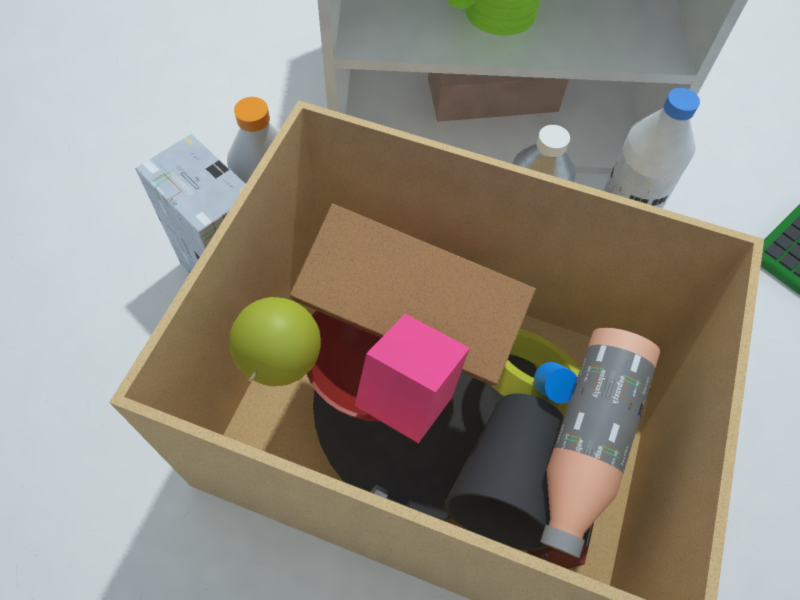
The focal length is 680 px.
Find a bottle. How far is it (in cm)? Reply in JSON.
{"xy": [597, 434], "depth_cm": 50.7}
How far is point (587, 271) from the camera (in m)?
0.636
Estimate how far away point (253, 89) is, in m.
0.903
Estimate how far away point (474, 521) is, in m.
0.585
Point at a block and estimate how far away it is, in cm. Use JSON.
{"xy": [410, 376], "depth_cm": 46.4}
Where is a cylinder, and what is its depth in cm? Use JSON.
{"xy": [555, 382], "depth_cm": 56.8}
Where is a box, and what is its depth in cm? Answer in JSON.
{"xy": [414, 284], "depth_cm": 53.4}
